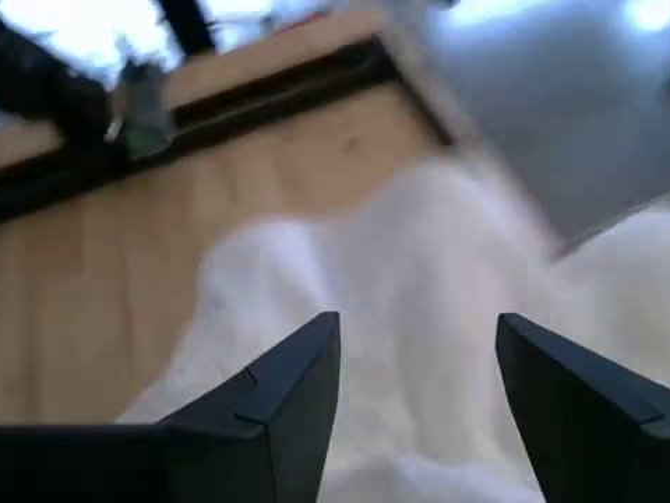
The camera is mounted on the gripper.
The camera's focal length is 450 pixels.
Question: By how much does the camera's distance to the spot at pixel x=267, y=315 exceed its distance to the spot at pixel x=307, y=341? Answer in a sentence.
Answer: Measured from the camera, the spot at pixel x=267, y=315 sits behind the spot at pixel x=307, y=341 by 339 millimeters.

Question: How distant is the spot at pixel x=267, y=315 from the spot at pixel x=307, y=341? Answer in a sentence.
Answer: Going straight from the spot at pixel x=307, y=341 to the spot at pixel x=267, y=315 covers 346 millimeters.

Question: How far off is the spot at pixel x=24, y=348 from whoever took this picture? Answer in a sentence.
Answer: The spot at pixel x=24, y=348 lies at roughly 456 millimeters from the camera.

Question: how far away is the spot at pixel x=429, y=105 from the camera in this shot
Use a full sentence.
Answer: The camera's distance to the spot at pixel x=429, y=105 comes out to 515 millimeters.

